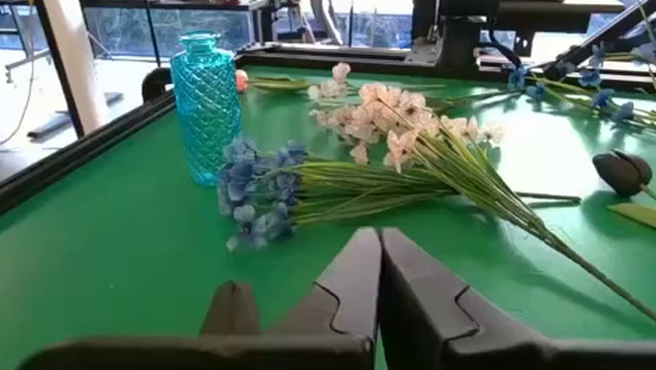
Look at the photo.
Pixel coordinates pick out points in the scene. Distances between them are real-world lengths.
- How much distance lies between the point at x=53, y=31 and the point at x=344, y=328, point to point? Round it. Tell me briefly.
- Looks like 235 cm.
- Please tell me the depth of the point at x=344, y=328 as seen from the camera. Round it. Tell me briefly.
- 6 cm, roughly.
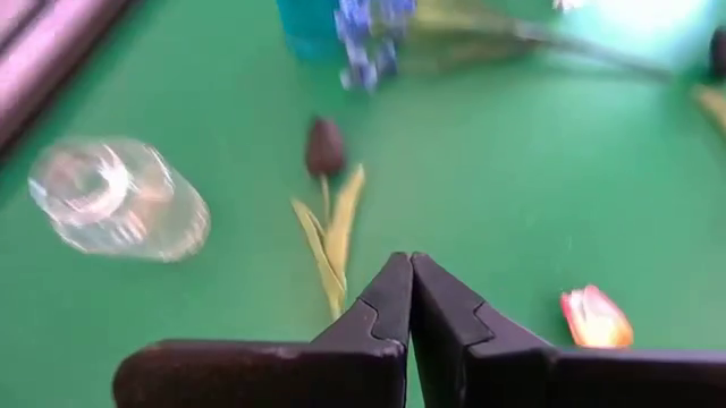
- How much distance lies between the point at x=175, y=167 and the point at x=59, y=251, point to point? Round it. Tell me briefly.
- Looks like 10 cm.
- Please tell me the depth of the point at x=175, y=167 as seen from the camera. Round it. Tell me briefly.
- 29 cm, roughly.
